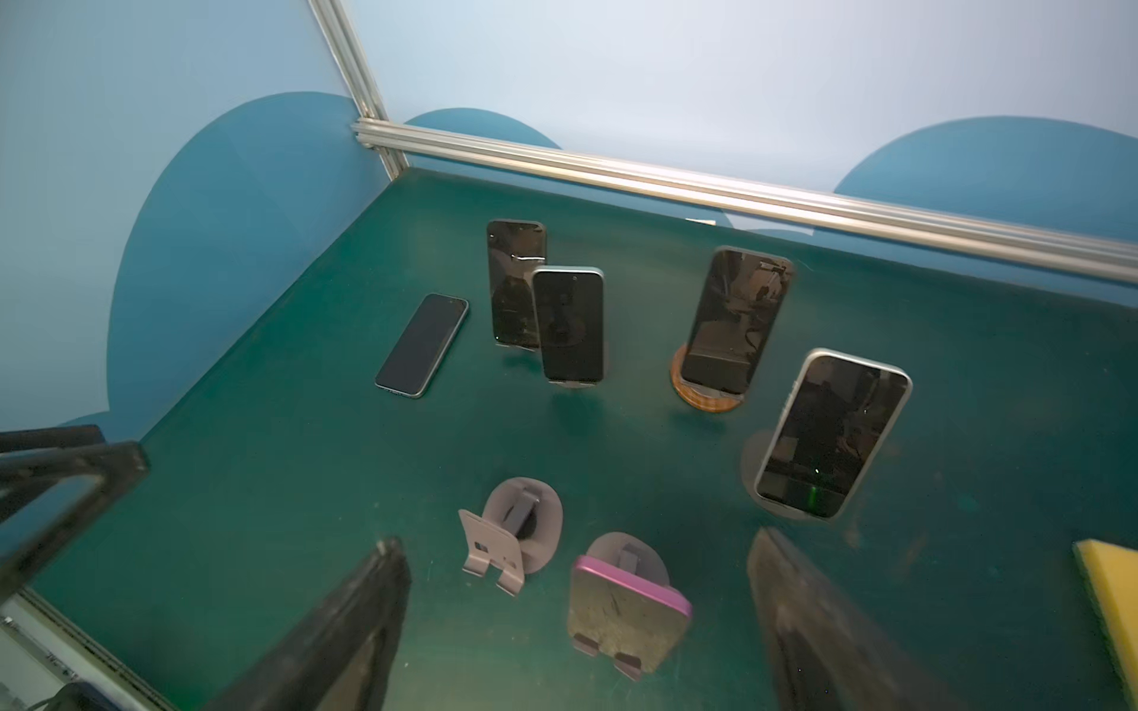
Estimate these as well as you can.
Operator: If this photo were mirrored left to right, would the white-rimmed phone at x=851, y=393 end up on the left half?
Robot: yes
Operator: If you stood beside the camera facing the same way as the lens, which side is the white-rimmed phone at x=851, y=393 on, left or right?
Robot: right
